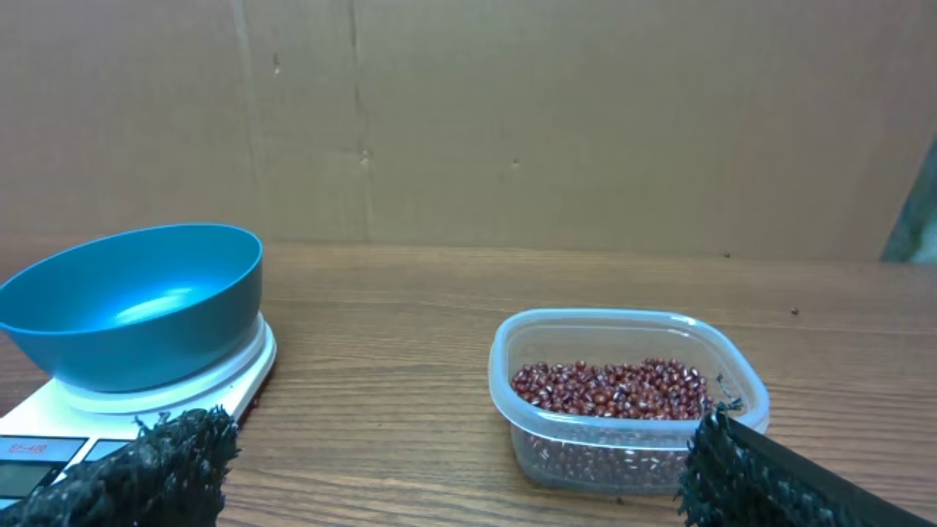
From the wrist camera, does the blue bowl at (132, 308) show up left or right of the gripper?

left

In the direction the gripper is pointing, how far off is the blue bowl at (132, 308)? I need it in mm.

approx. 273 millimetres

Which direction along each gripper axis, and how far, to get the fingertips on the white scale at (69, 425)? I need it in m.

left by 0.26 metres, down by 0.16 metres, forward by 0.17 metres

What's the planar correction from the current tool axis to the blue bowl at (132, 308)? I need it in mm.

left by 283 millimetres, down by 131 millimetres

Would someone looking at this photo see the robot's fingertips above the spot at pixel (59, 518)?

yes

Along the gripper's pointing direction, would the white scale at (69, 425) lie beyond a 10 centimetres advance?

yes

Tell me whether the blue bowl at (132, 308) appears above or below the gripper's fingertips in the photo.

above

